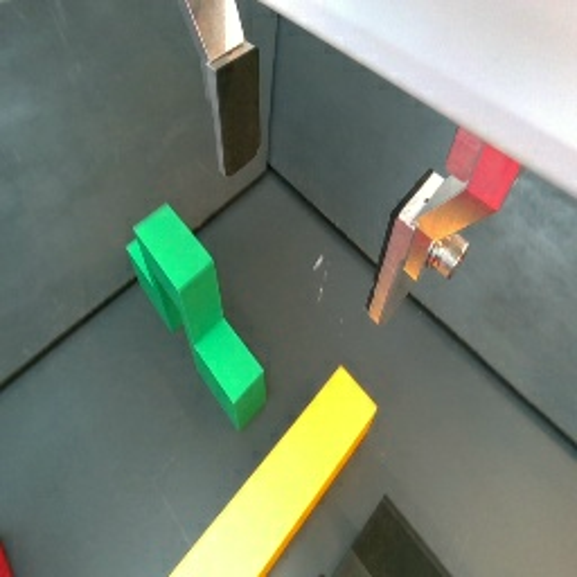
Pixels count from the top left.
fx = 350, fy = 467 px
Find the distance between the spot at [483, 510] and the camera.

10.5 in

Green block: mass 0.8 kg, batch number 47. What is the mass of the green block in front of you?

0.8 kg

For the spot at [116, 201] and the spot at [564, 240], whose distance to the camera is larger?

The spot at [116, 201]

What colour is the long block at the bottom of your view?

The long block is yellow.

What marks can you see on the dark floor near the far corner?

Small white scuffs

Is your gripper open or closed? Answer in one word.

Open

